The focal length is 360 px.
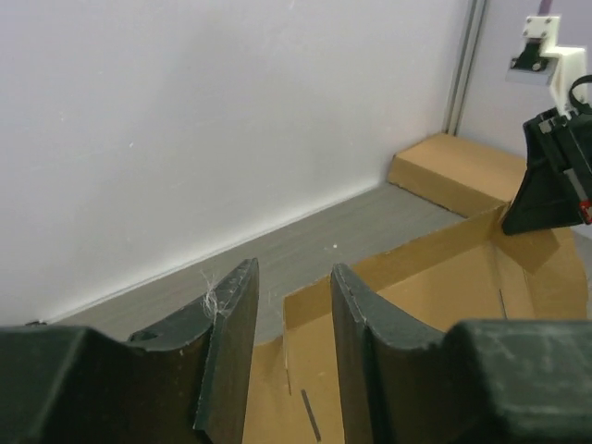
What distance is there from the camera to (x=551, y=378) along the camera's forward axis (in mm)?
32

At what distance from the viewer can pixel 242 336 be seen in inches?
4.31

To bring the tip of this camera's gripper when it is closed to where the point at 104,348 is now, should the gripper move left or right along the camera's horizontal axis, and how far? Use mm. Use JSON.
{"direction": "left", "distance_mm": 19}

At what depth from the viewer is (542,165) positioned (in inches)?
12.64

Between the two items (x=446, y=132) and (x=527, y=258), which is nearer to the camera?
(x=527, y=258)

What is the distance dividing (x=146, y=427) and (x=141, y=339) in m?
0.02

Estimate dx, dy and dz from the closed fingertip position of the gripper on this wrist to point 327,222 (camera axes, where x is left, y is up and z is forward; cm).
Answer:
(-6.5, 1.9, 58.0)

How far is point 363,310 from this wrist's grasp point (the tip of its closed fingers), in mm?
61

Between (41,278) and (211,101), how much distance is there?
14.84 inches

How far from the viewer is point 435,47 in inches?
29.17

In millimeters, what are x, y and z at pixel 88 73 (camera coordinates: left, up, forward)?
(263, 189, 451)

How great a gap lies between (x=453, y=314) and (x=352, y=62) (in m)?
0.48

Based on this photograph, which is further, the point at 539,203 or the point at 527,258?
the point at 527,258

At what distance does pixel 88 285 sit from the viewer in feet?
1.95

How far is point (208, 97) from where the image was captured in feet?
1.80

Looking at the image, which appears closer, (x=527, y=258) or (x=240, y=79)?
(x=527, y=258)

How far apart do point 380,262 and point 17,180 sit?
471 millimetres

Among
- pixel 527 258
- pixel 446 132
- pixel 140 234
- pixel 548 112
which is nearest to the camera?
pixel 548 112

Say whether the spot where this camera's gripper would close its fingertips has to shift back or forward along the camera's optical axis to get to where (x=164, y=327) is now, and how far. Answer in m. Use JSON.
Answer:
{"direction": "back", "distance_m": 0.070}

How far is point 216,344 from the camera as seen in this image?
0.08 metres

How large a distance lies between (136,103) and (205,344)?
1.678 ft

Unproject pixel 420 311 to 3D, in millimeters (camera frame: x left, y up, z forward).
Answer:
(-128, -91, 373)

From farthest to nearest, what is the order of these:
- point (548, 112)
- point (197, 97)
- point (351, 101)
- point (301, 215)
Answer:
point (301, 215), point (351, 101), point (197, 97), point (548, 112)

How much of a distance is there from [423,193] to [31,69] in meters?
0.69

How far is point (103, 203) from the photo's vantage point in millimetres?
541

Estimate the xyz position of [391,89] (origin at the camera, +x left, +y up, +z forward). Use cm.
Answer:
(-19.4, 27.5, 73.8)

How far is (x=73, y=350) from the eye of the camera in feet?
0.11
